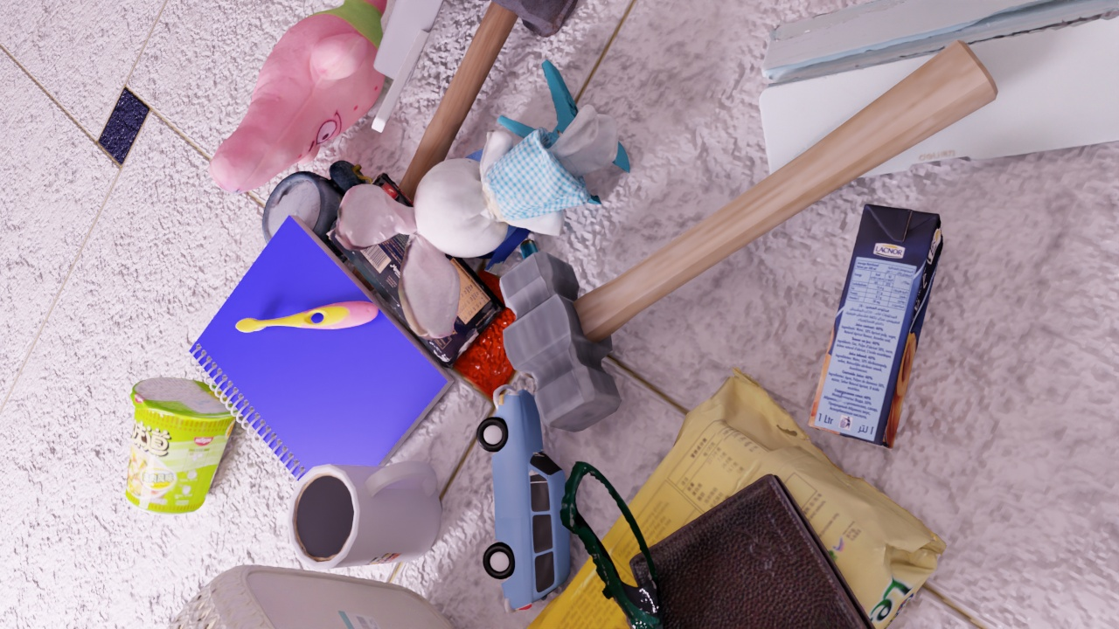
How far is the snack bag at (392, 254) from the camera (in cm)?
65.0
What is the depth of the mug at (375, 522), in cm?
61.0
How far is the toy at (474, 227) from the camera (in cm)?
58.7
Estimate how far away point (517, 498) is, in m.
0.530
